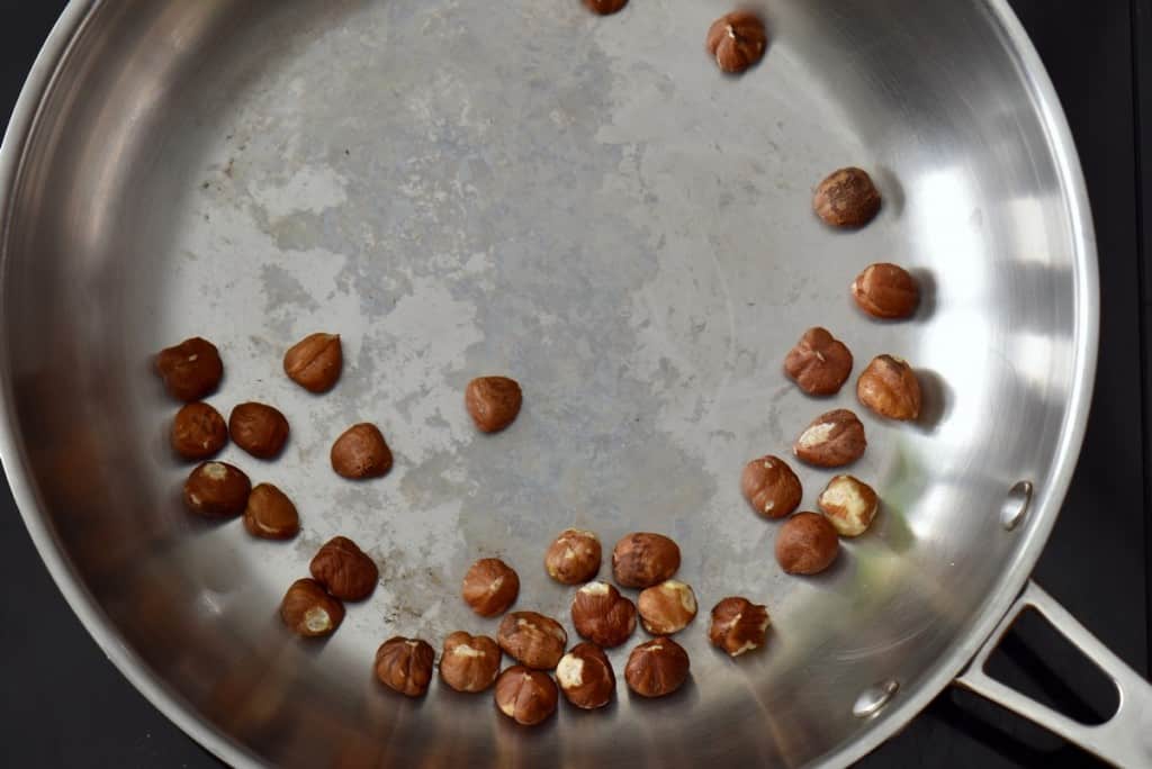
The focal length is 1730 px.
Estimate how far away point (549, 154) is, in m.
0.404
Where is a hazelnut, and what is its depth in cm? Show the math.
Position in the image: (819, 363)
Edge pixels: (800, 337), (838, 390)
Size in the image = √((838 - 800)² + (390 - 337)²) = 65 px
Physical size ≈ 1.5 cm
Depth = focal length × physical size / size in the image = 1730 × 1.5 / 65 = 39.9 cm
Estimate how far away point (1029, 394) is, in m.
0.383
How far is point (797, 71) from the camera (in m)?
0.411
